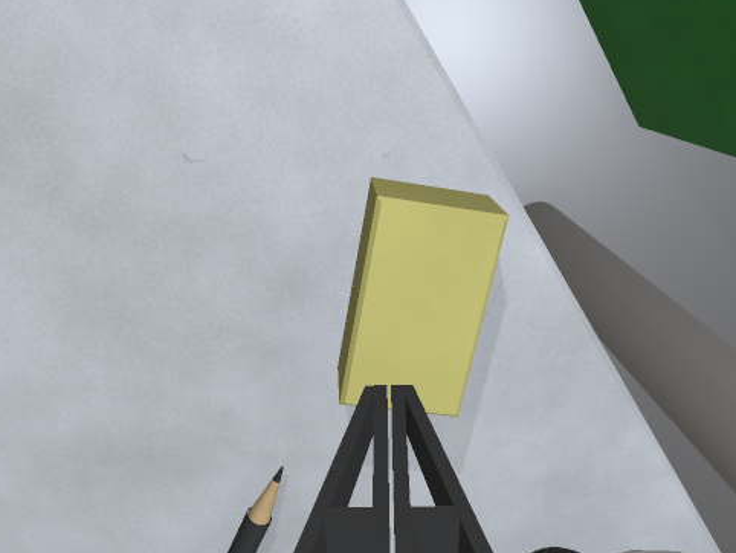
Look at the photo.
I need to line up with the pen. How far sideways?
Left 0.043 meters

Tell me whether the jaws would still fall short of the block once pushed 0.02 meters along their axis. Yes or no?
Yes

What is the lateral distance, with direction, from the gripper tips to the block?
Right 0.008 meters

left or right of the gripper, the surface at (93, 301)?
Left

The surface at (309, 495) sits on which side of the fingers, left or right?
Left

